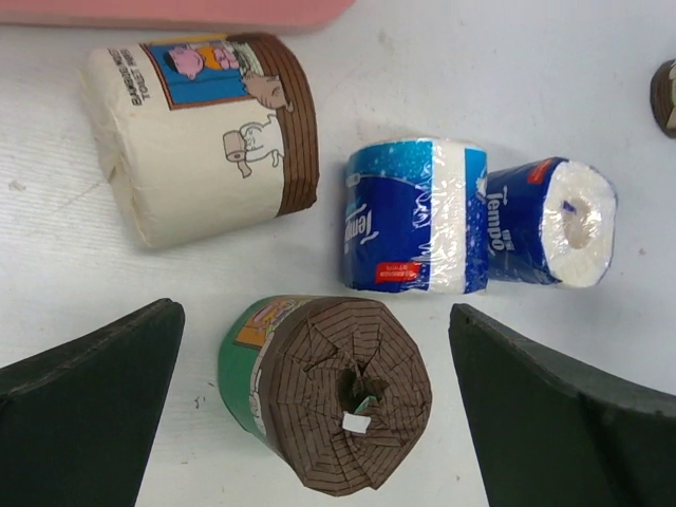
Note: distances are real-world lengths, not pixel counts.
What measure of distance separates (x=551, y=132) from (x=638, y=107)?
0.605 feet

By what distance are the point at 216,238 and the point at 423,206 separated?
0.511ft

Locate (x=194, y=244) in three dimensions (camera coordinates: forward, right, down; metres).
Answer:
(0.340, -0.107, -0.007)

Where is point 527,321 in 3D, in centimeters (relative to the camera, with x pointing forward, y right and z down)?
(50.8, 21.0, 7.6)

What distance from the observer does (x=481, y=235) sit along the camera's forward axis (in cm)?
34.0

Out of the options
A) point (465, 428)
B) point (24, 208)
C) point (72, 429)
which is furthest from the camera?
point (465, 428)

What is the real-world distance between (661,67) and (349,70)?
0.495 m

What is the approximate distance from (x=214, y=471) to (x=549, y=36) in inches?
22.39

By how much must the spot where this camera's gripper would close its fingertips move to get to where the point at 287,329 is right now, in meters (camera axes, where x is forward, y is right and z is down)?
(0.119, -0.021, 0.026)

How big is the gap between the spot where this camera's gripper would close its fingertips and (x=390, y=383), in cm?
15.2

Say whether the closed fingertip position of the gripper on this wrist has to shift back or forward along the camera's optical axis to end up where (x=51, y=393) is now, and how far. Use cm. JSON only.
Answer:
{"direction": "back", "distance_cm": 6.8}

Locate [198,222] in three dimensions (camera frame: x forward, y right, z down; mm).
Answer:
(263, -81, -18)

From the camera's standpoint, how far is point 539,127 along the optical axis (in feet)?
1.708

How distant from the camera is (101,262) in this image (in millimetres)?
310

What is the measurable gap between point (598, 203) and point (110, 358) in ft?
1.310

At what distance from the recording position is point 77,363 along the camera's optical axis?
9.0 centimetres

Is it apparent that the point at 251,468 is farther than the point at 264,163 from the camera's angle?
Yes

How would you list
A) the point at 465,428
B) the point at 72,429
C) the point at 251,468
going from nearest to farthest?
the point at 72,429
the point at 251,468
the point at 465,428

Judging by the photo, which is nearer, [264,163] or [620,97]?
[264,163]

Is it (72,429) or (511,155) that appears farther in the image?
(511,155)

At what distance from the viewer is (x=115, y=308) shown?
314mm

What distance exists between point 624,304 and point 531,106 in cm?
28.9

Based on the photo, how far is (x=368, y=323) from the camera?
279 mm

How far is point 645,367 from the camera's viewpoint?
24.27 inches

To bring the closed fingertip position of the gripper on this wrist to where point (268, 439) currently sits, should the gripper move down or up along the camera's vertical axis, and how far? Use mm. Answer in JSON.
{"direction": "down", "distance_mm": 90}

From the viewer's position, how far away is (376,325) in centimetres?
28.2

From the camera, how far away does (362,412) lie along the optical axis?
27.3 cm
